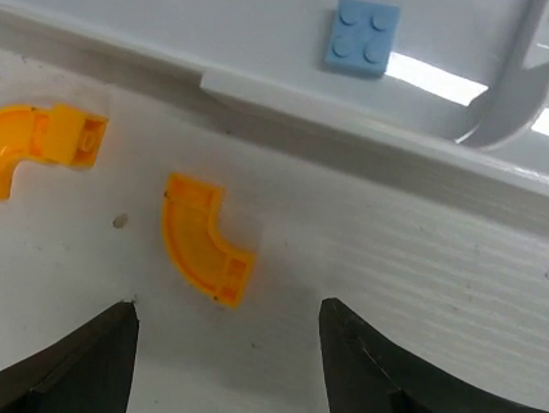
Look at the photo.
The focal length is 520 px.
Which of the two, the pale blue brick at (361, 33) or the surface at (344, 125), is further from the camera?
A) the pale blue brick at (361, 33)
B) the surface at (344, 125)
A
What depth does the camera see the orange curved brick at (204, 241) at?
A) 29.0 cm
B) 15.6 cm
B
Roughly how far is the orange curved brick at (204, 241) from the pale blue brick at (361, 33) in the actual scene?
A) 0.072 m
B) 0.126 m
A
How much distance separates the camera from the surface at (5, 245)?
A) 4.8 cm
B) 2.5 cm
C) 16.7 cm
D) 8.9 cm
C
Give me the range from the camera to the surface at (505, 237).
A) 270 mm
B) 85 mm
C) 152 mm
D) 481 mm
C
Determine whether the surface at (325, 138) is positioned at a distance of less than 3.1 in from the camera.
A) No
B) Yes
A
